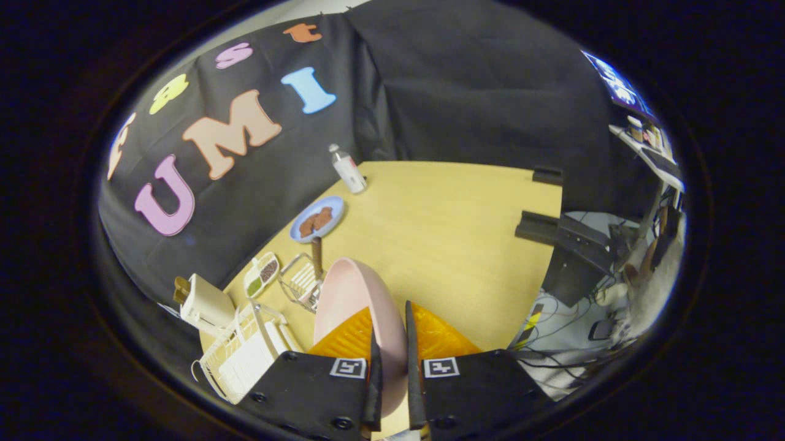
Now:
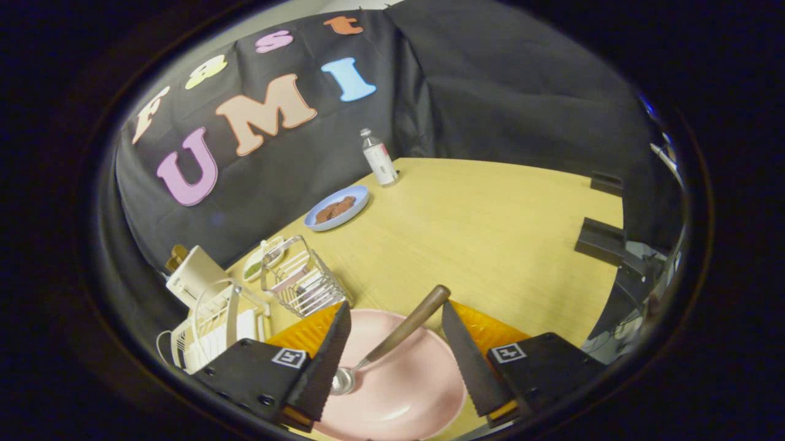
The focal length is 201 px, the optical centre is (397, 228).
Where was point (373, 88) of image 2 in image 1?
[333, 97]
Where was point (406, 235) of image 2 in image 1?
[385, 239]
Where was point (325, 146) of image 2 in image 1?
[293, 159]
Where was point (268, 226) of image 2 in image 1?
[251, 244]
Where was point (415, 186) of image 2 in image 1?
[383, 191]
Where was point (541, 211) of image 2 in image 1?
[492, 207]
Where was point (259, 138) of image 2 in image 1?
[229, 160]
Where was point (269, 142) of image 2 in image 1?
[239, 162]
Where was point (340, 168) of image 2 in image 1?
[310, 179]
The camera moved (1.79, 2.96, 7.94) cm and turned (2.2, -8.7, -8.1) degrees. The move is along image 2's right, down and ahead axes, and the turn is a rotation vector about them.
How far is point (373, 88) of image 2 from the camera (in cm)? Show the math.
Match in image 1: (333, 97)
Lens distortion: too large to triangulate
Depth ≈ 74.3 cm
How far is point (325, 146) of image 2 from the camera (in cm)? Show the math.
Match in image 1: (293, 159)
Lens distortion: too large to triangulate
Depth ≈ 78.8 cm
